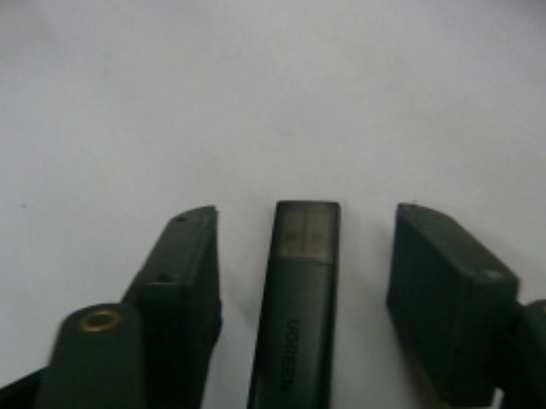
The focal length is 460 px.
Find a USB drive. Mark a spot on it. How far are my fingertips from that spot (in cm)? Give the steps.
Where the fingertips would meet: pixel (309, 279), depth ≈ 11.2 cm
USB drive: pixel (287, 405), depth ≈ 9.6 cm
Forward = object depth − fingertip depth = 9.6 − 11.2 = -1.6 cm
Right of the fingertips ≈ -0.6 cm
Down from the fingertips ≈ 2.6 cm
Straight-line distance = √(forward² + right² + down²) = √((-1.6)² + (-0.6)² + 2.6²) = 3.1 cm
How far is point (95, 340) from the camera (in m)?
0.066
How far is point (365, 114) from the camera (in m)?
0.125
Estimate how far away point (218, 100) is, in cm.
13.8
